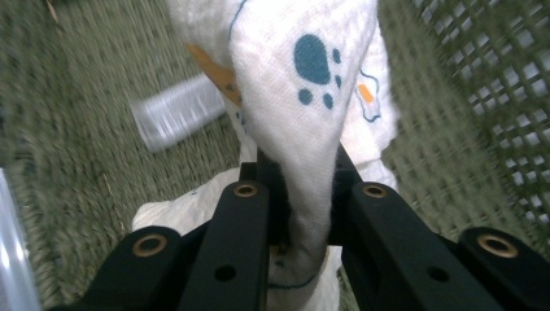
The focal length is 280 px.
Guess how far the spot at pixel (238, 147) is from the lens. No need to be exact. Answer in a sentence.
The camera is separated from the spot at pixel (238, 147) by 188mm.
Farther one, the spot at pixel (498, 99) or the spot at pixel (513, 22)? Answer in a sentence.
Comparing how far the spot at pixel (498, 99) and the spot at pixel (513, 22) are from the camera, the farther is the spot at pixel (498, 99).
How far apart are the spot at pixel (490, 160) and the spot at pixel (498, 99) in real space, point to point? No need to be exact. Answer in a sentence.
distance from the spot at pixel (490, 160) to the spot at pixel (498, 99) is roughly 44mm
